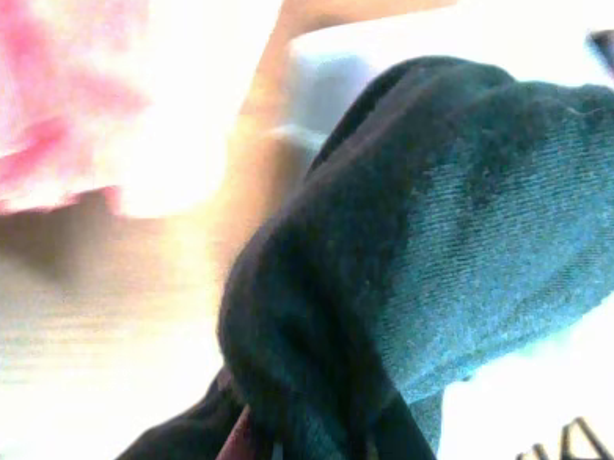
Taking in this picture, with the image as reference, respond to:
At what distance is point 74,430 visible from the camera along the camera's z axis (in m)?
0.273

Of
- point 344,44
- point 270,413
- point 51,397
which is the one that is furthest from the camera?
point 344,44

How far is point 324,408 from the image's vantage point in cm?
7.7

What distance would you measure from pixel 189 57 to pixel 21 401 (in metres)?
0.184

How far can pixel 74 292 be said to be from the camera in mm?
253

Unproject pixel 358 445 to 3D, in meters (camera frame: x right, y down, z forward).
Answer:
(0.007, 0.029, 0.069)

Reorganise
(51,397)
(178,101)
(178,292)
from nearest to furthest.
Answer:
(178,101) < (51,397) < (178,292)

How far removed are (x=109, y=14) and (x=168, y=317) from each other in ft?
0.556

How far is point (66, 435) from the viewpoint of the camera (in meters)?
0.270

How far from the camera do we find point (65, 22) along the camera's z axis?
0.187 m

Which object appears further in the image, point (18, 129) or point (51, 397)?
point (51, 397)

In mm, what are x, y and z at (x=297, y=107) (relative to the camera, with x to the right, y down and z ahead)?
(-6, -79, 328)

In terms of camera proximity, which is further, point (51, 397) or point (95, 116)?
point (51, 397)

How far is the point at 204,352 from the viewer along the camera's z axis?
325 millimetres

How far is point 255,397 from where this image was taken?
0.263 feet

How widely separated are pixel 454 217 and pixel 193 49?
180 mm

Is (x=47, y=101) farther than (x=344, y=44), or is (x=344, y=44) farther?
(x=344, y=44)

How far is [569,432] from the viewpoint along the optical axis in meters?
0.592

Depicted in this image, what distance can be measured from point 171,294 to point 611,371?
1037mm

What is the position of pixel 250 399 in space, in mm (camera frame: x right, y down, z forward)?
(-9, 27, 81)

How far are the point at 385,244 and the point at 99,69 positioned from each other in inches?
6.37

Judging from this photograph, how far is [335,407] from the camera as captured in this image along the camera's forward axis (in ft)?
0.256

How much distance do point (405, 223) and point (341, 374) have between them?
0.027 metres
